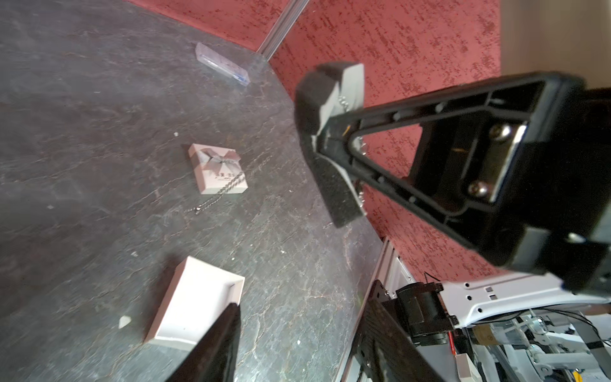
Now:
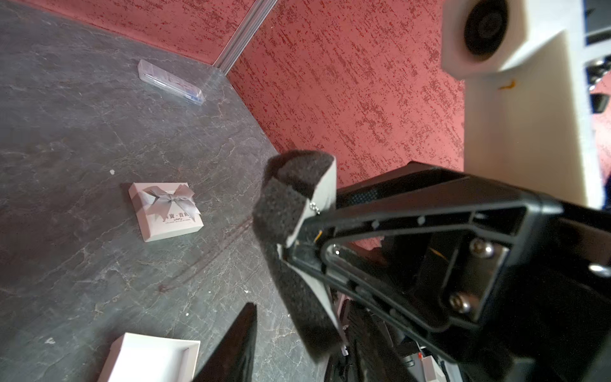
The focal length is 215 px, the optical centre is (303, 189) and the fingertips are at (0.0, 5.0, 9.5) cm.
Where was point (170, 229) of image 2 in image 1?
[221, 185]
